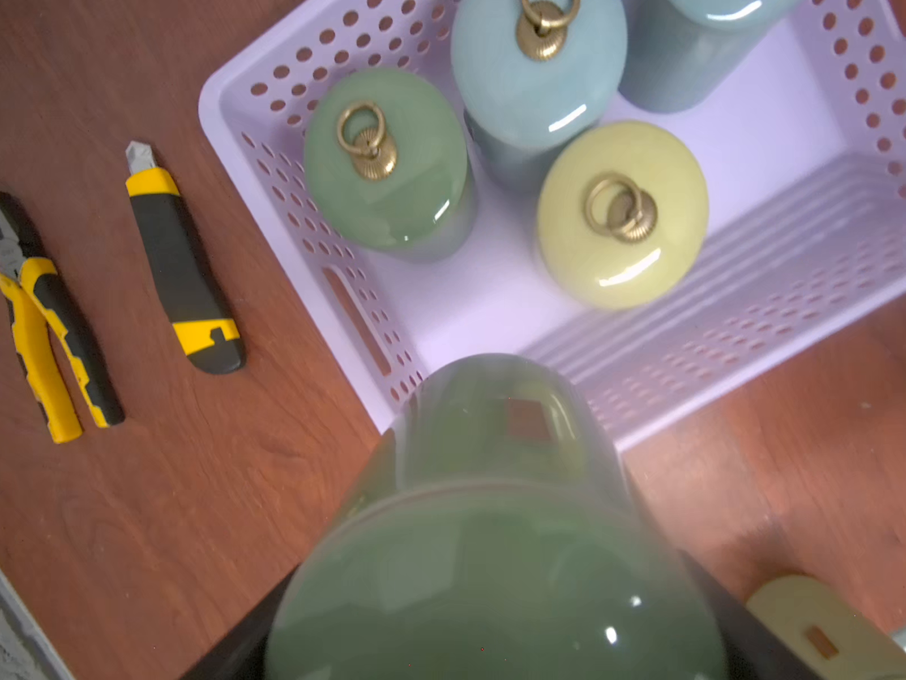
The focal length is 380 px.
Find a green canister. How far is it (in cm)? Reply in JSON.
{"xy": [388, 175], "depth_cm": 18.0}
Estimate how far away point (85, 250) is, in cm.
29.1
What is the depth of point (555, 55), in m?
0.167
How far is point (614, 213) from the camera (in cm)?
17.2
